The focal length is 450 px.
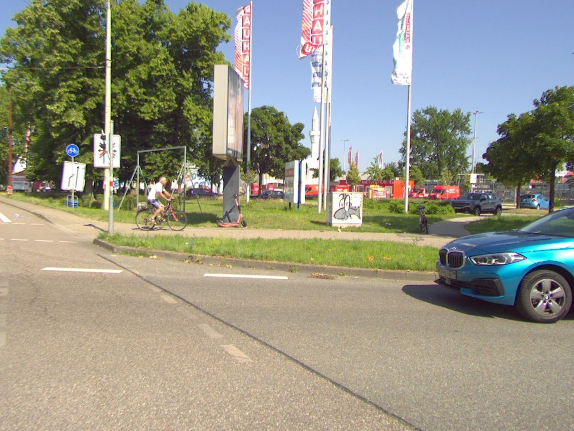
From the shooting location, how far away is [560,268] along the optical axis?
5.85 meters

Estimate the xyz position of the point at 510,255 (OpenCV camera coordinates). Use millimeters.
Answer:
(2792, 483, 5949)

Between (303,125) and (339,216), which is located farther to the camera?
(303,125)

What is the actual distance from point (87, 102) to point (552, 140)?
1362 inches

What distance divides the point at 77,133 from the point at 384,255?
38.2 metres

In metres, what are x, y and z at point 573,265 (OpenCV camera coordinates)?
(3.42, 0.56, 5.76)

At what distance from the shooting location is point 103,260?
29.9 feet

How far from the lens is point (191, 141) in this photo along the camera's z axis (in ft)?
135

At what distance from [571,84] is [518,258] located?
76.7 feet

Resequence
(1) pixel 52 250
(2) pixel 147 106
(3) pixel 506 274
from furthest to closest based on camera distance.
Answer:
1. (2) pixel 147 106
2. (1) pixel 52 250
3. (3) pixel 506 274

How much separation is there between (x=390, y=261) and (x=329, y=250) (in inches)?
64.0

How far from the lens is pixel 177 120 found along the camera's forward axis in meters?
41.6

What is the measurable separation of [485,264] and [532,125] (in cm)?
2262

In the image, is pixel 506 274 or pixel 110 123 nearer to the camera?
pixel 506 274

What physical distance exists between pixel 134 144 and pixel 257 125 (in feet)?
41.2

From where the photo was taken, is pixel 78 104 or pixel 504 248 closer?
pixel 504 248

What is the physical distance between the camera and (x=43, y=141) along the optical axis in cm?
4228

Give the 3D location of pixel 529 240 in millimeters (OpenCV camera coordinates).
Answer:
(3093, 301, 6087)

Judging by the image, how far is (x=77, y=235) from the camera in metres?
13.4

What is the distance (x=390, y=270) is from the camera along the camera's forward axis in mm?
8569

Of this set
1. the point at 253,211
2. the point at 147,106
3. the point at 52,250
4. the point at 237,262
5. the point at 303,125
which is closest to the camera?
the point at 237,262

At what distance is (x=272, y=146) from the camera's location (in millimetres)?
42365

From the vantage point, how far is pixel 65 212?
66.1ft
